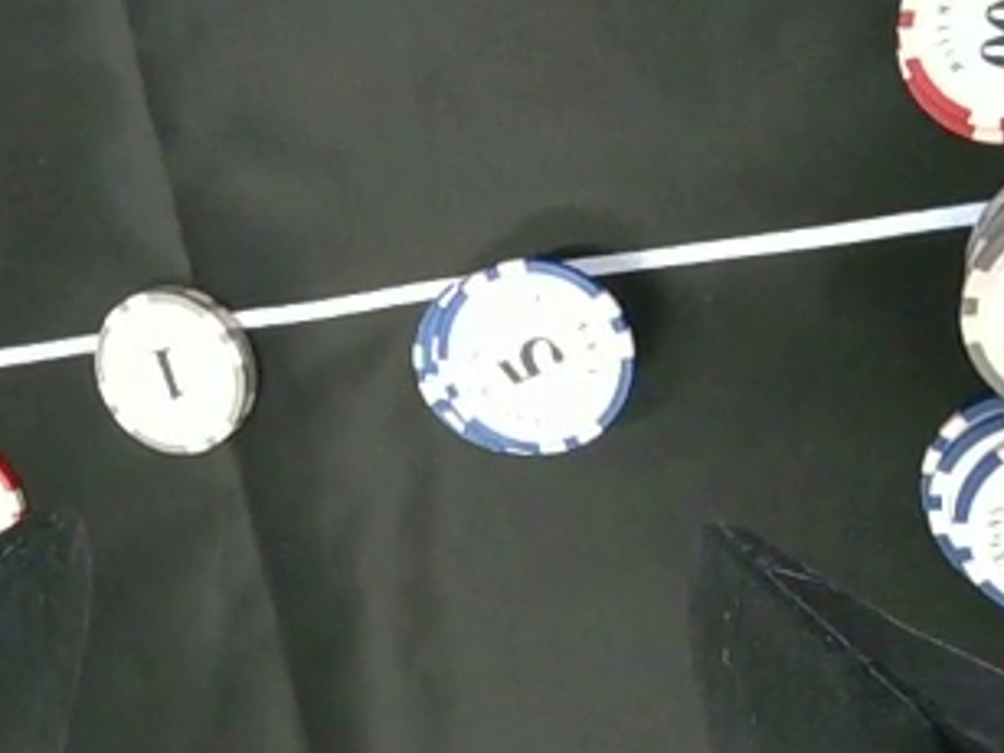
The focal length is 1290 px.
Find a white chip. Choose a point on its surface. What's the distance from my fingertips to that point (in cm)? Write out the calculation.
Where the fingertips would meet: at (386, 544), depth: about 14.9 cm
White chip: at (174, 351), depth: about 30.2 cm
Ahead = object depth - fingertip depth = 30.2 - 14.9 = 15.3 cm
Right of the fingertips: about -5.2 cm
Down from the fingertips: about -2.6 cm
Straight-line distance = sqrt(ahead^2 + right^2 + down^2) = sqrt(15.3^2 + (-5.2)^2 + (-2.6)^2) = 16.4 cm
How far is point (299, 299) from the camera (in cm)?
29.5
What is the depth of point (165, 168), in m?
0.296
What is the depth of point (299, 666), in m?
0.326
